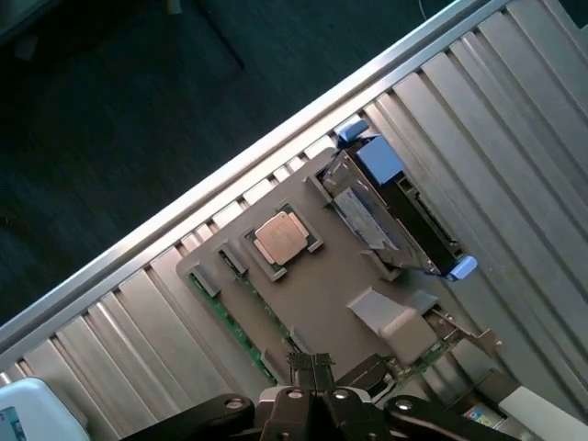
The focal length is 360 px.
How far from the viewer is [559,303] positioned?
38.9 cm

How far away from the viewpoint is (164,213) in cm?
38.0

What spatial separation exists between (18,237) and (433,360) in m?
1.374

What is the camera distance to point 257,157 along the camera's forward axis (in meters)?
0.385

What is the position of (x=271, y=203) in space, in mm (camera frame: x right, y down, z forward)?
(-22, -22, 375)

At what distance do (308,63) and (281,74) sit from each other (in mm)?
103

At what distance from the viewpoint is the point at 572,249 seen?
15.45 inches

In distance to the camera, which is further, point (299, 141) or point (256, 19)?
point (256, 19)

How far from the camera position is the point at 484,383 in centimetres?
35.8

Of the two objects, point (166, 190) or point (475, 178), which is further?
point (166, 190)

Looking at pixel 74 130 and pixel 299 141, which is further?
pixel 74 130

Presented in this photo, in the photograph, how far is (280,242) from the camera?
359 millimetres

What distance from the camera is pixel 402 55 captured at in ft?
1.294

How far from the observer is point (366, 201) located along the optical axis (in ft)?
0.843

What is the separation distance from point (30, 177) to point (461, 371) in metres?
1.392

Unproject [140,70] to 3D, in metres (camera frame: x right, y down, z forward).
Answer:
(-0.534, -0.539, 1.251)

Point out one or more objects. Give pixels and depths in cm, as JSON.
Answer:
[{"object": "grey parts holder", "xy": [312, 295], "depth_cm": 37.1}]

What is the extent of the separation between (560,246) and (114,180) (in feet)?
4.054
